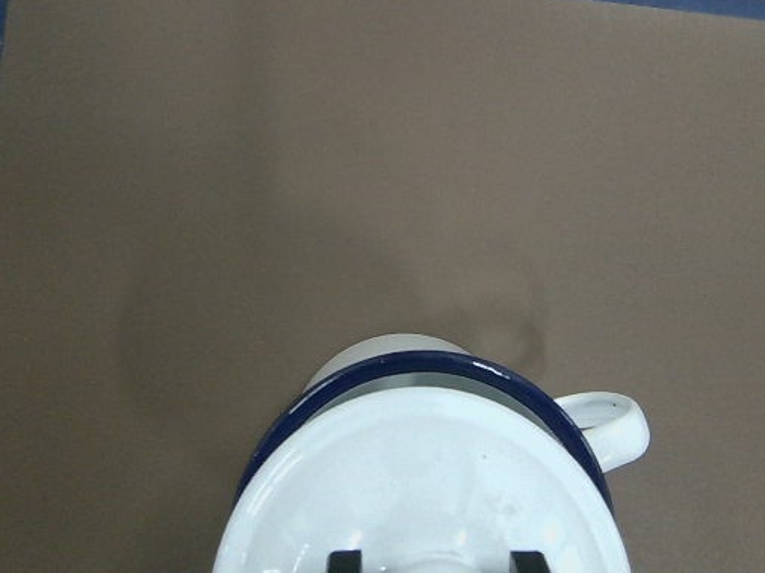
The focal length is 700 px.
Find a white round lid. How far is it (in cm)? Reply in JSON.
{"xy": [425, 478], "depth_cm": 16.3}
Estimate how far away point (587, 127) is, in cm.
31.0
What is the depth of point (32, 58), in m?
0.301
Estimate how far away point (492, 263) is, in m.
0.305
